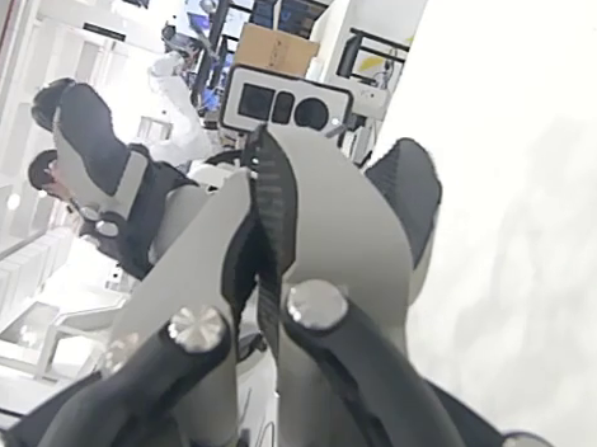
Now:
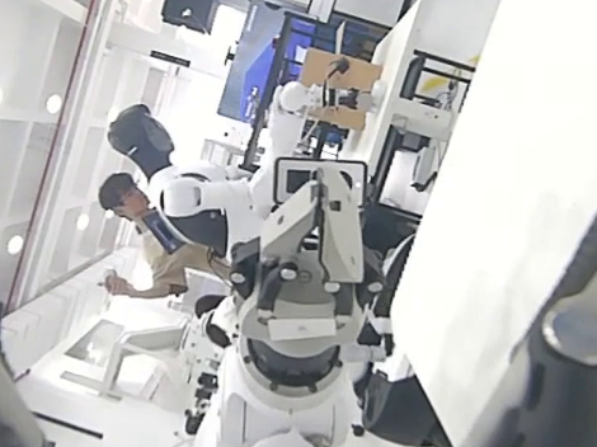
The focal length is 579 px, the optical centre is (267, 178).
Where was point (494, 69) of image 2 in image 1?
[435, 42]
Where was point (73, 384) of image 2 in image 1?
[5, 368]
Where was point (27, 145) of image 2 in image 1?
out of view
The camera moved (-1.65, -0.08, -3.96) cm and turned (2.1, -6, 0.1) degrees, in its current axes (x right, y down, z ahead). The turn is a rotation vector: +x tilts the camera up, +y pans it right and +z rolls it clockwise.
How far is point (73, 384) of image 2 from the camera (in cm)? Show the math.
Same point in image 1: (5, 368)
Lens distortion: too large to triangulate
Depth by eye ~ 538.9 cm
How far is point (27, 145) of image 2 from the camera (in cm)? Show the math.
Same point in image 1: out of view, so can't triangulate
Depth by eye ~ 587.7 cm
